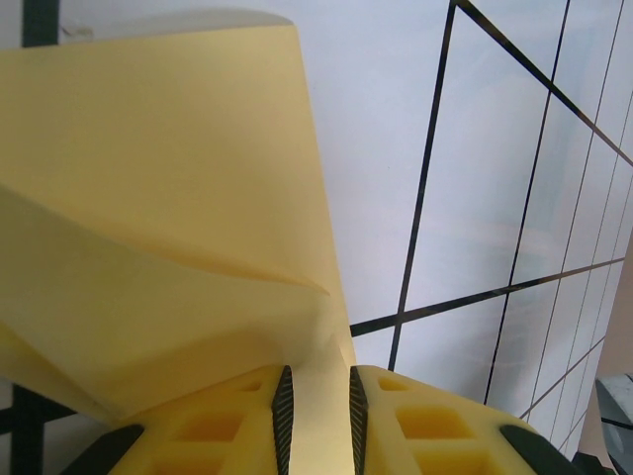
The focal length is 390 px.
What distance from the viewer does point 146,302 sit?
6.6cm

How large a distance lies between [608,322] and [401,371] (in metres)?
0.542

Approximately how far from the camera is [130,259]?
0.208 feet

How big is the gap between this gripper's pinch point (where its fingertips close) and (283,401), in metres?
0.015

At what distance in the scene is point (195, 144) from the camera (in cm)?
6.7

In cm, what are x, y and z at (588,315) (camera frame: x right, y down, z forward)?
(26.7, 7.3, 37.6)

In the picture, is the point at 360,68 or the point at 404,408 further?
the point at 360,68

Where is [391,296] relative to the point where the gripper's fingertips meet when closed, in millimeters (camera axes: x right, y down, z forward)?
(22, -17, 28)

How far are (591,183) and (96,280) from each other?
1.069 ft

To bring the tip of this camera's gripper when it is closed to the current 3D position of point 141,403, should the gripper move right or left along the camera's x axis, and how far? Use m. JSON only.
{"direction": "left", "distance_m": 0.032}

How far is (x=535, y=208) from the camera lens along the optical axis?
202 mm

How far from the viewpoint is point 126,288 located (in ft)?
0.209

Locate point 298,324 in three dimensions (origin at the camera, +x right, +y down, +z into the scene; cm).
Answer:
(-0.4, 2.0, 9.2)

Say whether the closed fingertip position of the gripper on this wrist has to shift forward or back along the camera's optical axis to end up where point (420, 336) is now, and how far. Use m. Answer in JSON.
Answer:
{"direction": "forward", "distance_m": 0.047}

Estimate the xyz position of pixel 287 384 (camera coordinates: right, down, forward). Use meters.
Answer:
(-0.006, 0.032, 0.086)

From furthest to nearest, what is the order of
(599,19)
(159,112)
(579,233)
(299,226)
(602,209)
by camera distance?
(602,209)
(579,233)
(599,19)
(299,226)
(159,112)

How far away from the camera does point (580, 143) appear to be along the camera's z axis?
238mm

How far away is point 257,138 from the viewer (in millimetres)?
76

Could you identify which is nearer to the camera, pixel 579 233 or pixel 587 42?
pixel 587 42

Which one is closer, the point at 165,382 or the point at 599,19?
the point at 165,382

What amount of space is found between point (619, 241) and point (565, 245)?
226 mm

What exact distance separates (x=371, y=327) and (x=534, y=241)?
0.143 m

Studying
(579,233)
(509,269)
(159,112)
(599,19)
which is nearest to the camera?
(159,112)

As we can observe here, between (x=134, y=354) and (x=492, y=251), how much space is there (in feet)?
0.503

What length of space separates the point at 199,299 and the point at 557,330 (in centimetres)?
30.7

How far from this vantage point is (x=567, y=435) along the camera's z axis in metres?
0.429

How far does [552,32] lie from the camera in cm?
17.2
